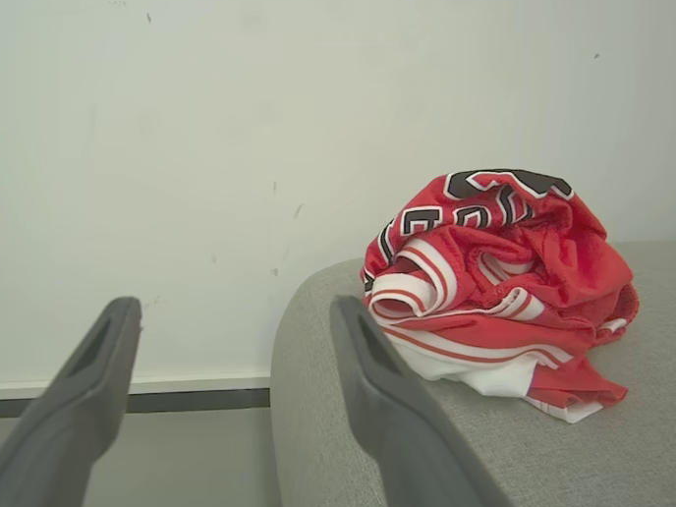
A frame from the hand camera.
Operator: How far back from the lens is pixel 534,432?
(A) 186 millimetres
(B) 304 millimetres
(C) 113 millimetres
Robot: B
Operator: Let me know the depth of pixel 659,442.
(A) 296 millimetres
(B) 162 millimetres
Robot: A
Operator: Which is farther out, pixel 55,452 or pixel 525,494?
(A) pixel 55,452
(B) pixel 525,494
Robot: B
Operator: which one closer to camera, pixel 51,126 or pixel 576,239?
(A) pixel 576,239
(B) pixel 51,126
Robot: A
Operator: Can you tell how far pixel 254,6 is from the camera?
(A) 1062 millimetres
(B) 571 millimetres
Robot: B
Operator: Using depth, how far is pixel 576,239 from pixel 51,126?
(A) 292 millimetres
(B) 146 millimetres
(C) 584 millimetres
Robot: C
